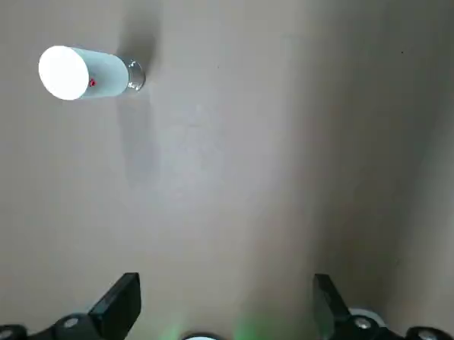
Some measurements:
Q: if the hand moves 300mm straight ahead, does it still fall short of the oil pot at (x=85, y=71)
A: no
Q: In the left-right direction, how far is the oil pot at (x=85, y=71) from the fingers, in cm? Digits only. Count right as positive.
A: -17.7
